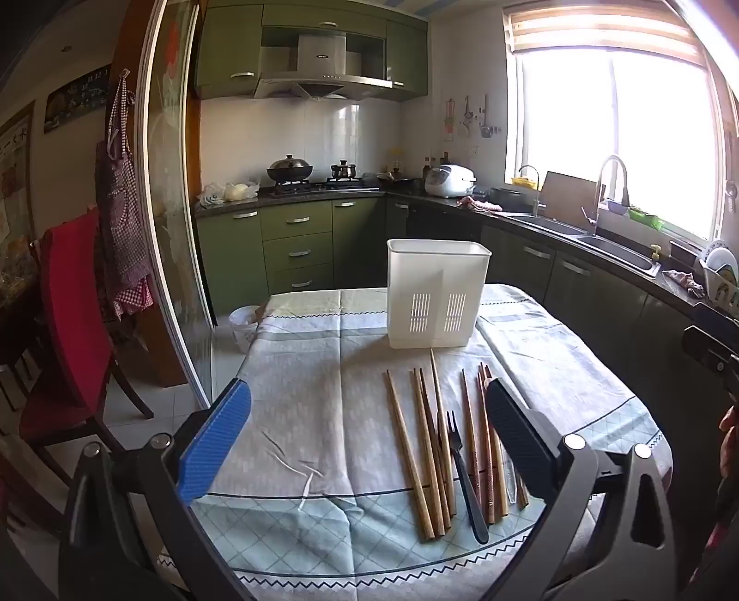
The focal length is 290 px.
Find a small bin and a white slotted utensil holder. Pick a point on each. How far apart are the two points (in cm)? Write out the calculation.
Small bin: at (243, 324), depth ≈ 156.5 cm
White slotted utensil holder: at (437, 294), depth ≈ 39.3 cm
Difference across the image ≈ 84.2 cm
Depth difference = 156.5 − 39.3 = 117.2 cm
Straight-line distance = √(difference across the image² + depth difference²) = √(84.2² + 117.2²) = 144.3 cm
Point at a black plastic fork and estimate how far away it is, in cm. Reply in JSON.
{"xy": [467, 481], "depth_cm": 23.2}
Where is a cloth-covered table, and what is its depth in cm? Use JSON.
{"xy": [314, 379], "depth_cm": 37.5}
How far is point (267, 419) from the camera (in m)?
0.307
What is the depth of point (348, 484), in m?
0.238
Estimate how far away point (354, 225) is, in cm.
189.7
